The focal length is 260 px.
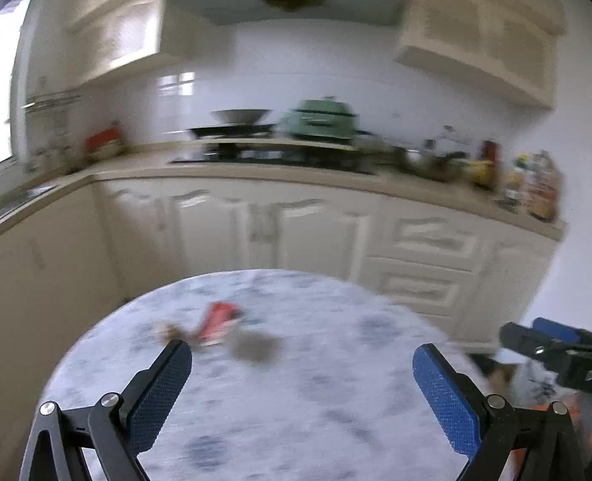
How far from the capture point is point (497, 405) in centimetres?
5.5

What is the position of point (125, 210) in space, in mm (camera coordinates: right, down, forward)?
(-706, -136, 971)

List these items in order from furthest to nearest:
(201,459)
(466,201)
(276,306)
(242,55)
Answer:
(242,55), (466,201), (276,306), (201,459)

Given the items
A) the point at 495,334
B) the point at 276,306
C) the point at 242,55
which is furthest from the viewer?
the point at 242,55

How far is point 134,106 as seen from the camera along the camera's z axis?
1.308 meters

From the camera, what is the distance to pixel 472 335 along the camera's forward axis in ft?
3.216

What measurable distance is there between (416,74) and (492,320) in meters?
1.205

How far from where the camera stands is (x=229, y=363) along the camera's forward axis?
255mm

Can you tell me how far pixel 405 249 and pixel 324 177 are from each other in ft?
1.195

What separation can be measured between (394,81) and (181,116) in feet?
3.674

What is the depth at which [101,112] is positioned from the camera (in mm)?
1297

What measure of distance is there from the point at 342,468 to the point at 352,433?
0.119ft

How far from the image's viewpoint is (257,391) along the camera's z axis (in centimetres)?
22.6

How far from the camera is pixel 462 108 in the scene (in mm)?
1082

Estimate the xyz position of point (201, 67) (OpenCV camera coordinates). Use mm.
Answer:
(-508, -943, 1198)

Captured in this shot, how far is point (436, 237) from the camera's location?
2.765ft

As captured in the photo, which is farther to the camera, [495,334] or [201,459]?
[495,334]

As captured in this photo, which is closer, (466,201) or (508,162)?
(466,201)

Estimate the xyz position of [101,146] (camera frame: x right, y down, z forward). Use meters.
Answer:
(-1.144, -0.581, 1.243)

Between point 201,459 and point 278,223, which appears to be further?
point 278,223

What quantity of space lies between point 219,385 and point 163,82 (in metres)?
1.619

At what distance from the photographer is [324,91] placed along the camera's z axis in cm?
118.1

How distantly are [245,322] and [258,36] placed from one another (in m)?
1.400
